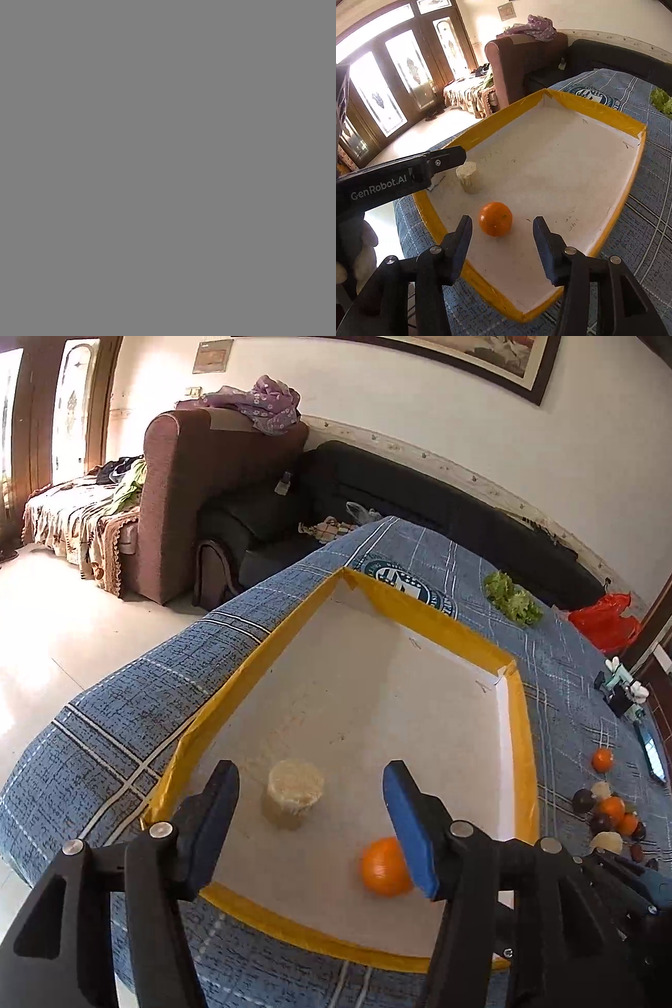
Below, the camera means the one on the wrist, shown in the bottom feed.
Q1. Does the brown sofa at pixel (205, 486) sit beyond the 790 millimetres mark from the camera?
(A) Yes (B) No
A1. A

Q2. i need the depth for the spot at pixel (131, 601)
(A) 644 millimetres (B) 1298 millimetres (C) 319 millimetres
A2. B

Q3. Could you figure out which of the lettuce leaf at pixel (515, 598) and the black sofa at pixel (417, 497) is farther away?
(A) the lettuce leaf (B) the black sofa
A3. B

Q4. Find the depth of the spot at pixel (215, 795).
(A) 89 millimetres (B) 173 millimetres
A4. A

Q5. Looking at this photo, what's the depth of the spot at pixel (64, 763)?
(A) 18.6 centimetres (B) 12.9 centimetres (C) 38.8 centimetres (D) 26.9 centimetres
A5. B

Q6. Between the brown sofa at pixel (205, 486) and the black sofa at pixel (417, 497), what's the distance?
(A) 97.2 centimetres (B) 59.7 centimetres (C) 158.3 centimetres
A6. A

